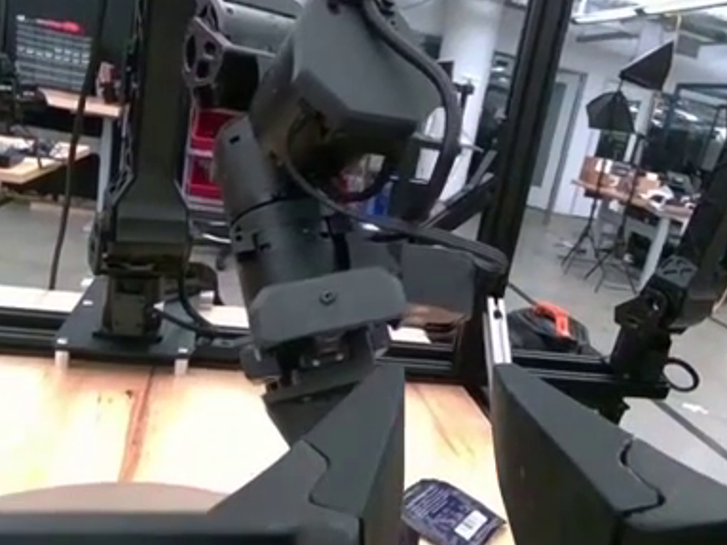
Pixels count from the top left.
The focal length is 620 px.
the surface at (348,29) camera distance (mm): 250
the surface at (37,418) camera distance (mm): 492
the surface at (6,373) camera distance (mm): 552
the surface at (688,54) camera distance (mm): 4715
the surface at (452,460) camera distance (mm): 536
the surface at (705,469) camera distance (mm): 2344
